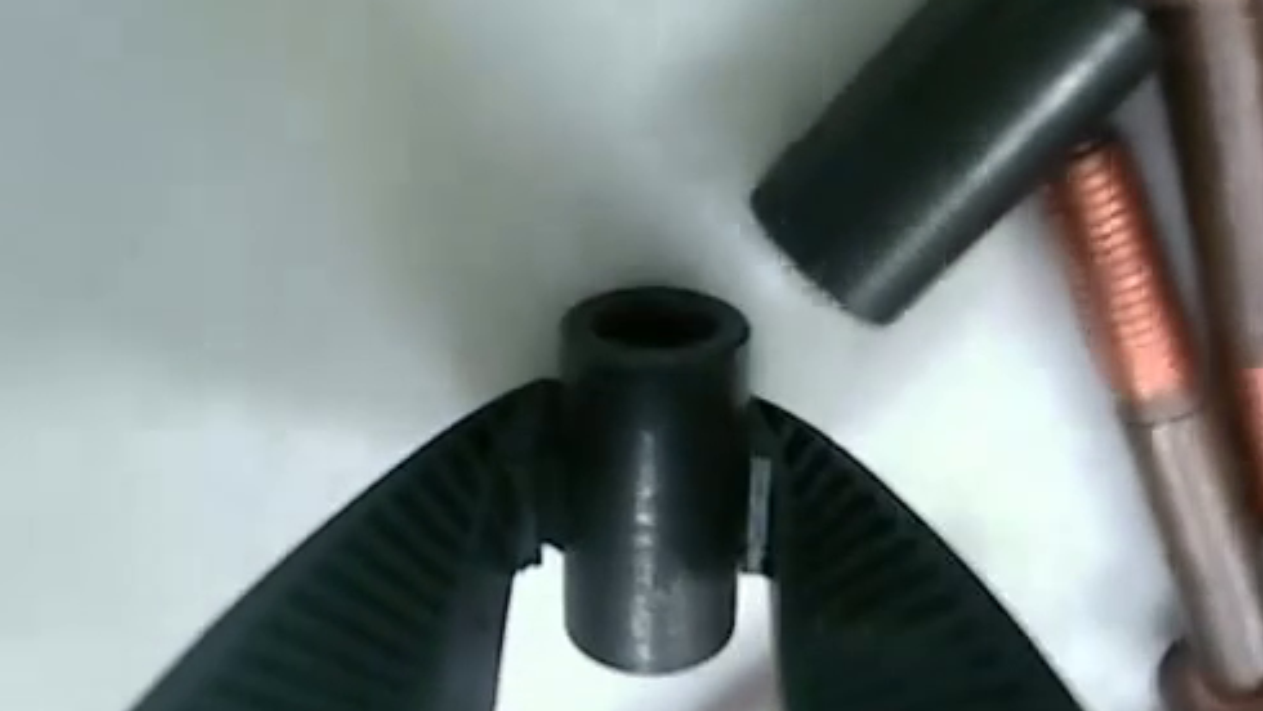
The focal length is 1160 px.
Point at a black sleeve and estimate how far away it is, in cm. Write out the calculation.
Location: (653, 588)
Opposite edges: (665, 287), (665, 673)
Size in the image = 673 - 287 = 386 px
True size ≈ 3.9 cm
Depth = focal length * true size / size in the image = 1160 * 3.9 / 386 = 11.7 cm
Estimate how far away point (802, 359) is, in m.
0.121
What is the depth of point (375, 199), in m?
0.111
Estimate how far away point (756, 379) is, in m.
0.122
